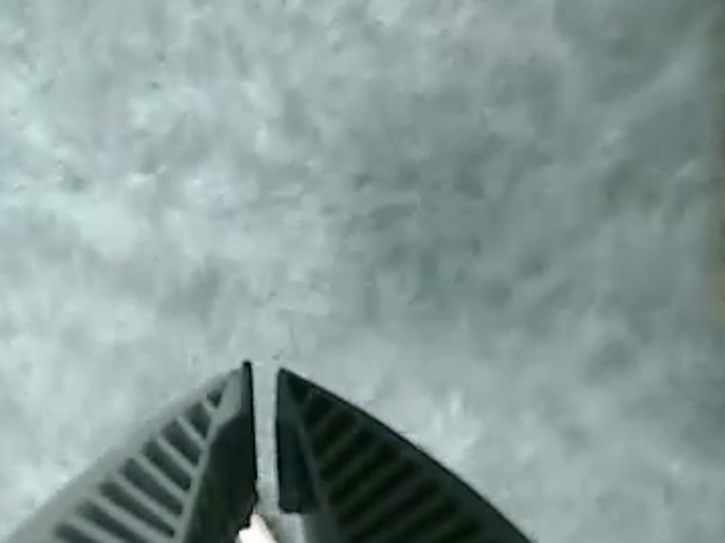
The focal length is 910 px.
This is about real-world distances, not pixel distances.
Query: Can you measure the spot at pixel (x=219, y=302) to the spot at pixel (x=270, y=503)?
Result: They're about 4.0 cm apart.
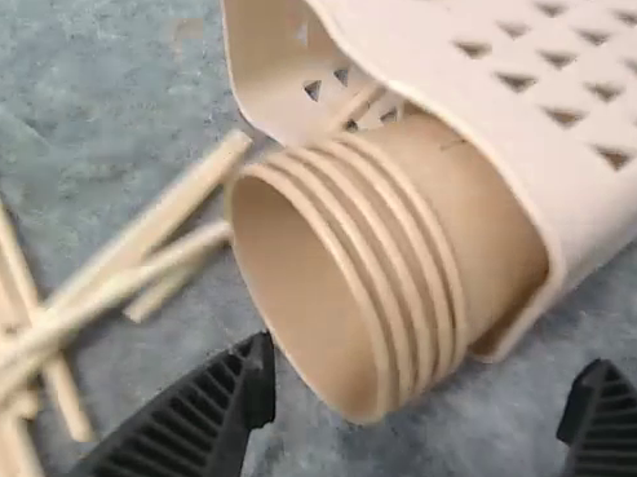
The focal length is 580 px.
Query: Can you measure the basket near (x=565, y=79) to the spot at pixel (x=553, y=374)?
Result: They're about 9.2 cm apart.
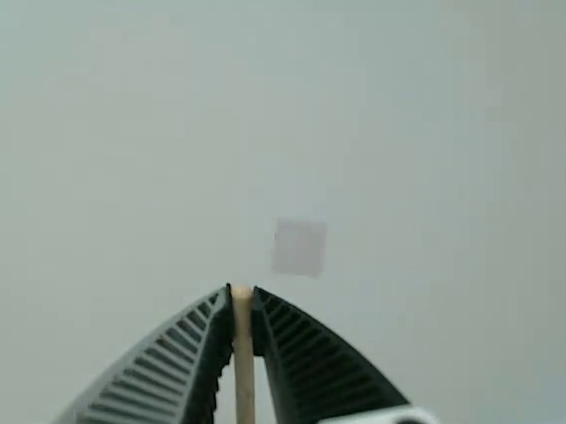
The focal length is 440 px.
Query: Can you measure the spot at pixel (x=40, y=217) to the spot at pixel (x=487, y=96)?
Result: They're about 45.4 cm apart.
